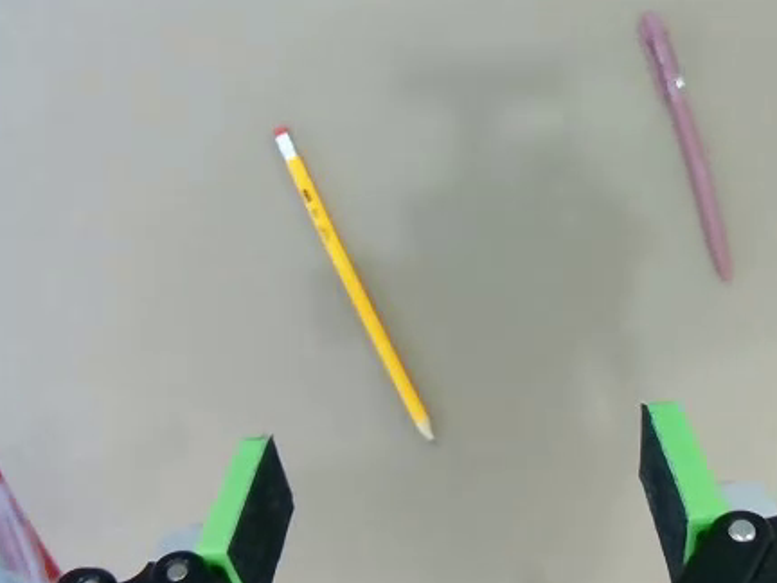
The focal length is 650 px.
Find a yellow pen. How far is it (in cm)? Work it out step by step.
Location: (297, 171)
Opposite edges: (277, 130), (430, 440)
Apparent span = √((430 − 277)² + (440 − 130)²) = 346 px
True span ≈ 18.3 cm
Distance = focal length × true span ÷ apparent span = 650 × 18.3 ÷ 346 = 34.4 cm
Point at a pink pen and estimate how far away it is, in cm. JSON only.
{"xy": [653, 36], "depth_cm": 31.0}
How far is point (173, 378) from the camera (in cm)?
35.2
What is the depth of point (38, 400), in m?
0.363
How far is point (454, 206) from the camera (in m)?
0.330
